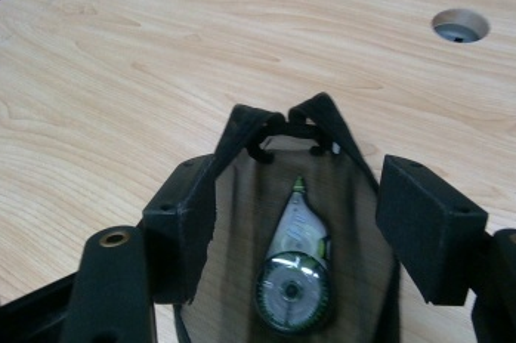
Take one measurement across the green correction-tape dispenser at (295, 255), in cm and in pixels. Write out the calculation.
Physical span ≈ 3.9 cm
Edges: (266, 255), (328, 255)
Span in pixels = 328 - 266 = 62 px
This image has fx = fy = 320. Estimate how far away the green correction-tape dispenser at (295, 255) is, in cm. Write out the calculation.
Depth = focal length · physical span / span in pixels = 320 · 3.9 / 62 = 20.1 cm
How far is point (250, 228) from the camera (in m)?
0.227
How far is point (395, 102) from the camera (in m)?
0.266
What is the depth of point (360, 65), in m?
0.292
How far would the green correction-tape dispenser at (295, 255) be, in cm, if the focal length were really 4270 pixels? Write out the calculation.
Depth = focal length · physical span / span in pixels = 4270 · 3.9 / 62 = 268.6 cm
